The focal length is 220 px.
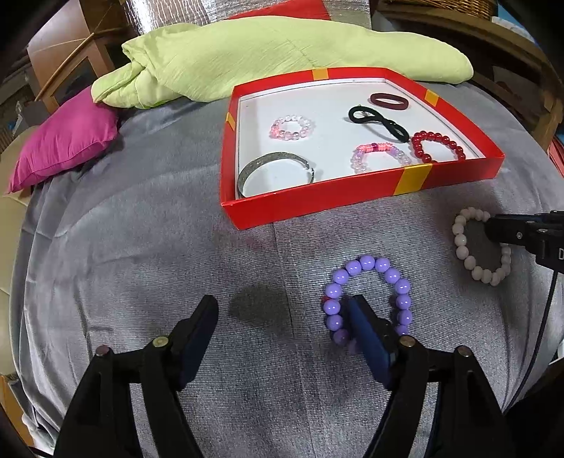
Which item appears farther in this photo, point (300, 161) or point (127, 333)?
point (300, 161)

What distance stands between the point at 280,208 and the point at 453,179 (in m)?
0.149

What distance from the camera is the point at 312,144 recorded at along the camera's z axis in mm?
190

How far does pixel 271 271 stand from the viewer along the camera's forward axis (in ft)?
0.449

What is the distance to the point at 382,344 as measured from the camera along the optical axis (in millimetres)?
70

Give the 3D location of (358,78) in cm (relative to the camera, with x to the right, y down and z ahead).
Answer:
(12.9, -27.6, 27.2)

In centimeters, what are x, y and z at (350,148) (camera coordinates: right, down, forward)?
(6.3, -8.5, 17.8)

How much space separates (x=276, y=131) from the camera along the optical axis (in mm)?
212

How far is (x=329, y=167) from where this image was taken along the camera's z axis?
0.170m

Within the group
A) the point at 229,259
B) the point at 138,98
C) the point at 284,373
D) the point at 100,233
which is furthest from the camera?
the point at 138,98

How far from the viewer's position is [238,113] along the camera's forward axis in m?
0.257

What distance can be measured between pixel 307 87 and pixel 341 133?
0.162m

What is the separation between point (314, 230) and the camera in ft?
0.478

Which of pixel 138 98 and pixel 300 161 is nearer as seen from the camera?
pixel 300 161

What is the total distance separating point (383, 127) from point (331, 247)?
0.156m

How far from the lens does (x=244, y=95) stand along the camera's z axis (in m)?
0.287

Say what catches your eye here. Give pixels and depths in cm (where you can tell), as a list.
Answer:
- red tray (317, 204): 14.5 cm
- purple bracelet (368, 297)
- grey cover (141, 246): 17.2 cm

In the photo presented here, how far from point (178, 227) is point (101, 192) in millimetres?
243
